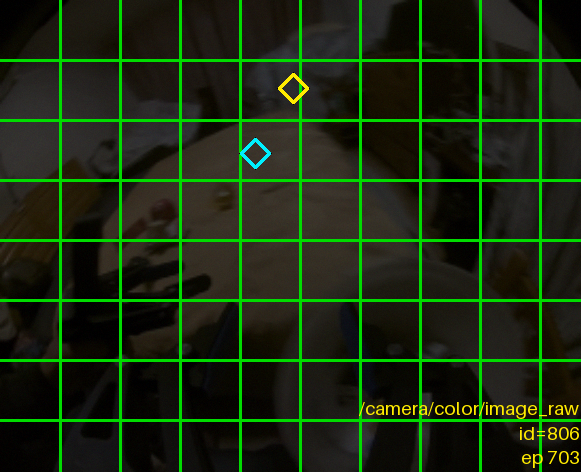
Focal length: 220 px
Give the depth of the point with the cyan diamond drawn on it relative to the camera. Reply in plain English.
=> The distance between the lens and the point with the cyan diamond drawn on it is 70.4 cm.
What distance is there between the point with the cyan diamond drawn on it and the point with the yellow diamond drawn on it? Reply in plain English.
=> The straight-line distance between the point with the cyan diamond drawn on it and the point with the yellow diamond drawn on it is 134.1 cm.
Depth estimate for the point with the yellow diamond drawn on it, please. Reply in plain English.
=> In camera coordinates, the point with the yellow diamond drawn on it has a depth of 154.5 cm.
